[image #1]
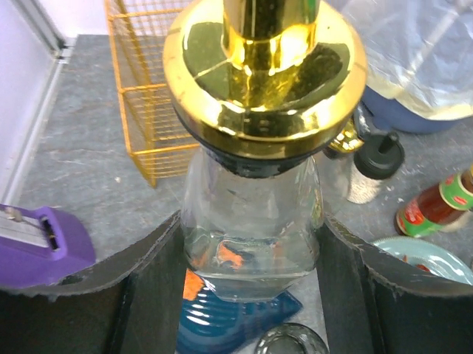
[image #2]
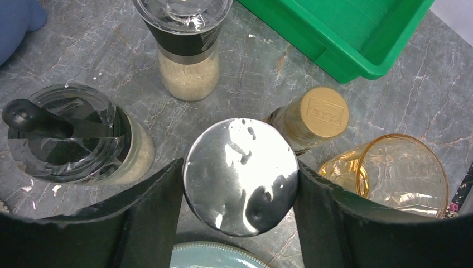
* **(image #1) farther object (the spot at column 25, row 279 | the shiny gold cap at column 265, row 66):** The spot at column 25, row 279.
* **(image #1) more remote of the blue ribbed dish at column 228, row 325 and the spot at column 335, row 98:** The blue ribbed dish at column 228, row 325.
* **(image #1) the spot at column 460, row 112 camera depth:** 419 mm.
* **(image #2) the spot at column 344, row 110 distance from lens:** 127 mm.
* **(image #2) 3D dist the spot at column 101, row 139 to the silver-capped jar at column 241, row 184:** 92 mm.
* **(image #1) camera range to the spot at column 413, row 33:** 356 mm.
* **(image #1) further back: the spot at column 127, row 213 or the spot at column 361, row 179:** The spot at column 127, row 213.
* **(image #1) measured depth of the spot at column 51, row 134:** 567 mm.
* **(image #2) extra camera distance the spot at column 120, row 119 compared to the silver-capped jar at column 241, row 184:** 40 mm.
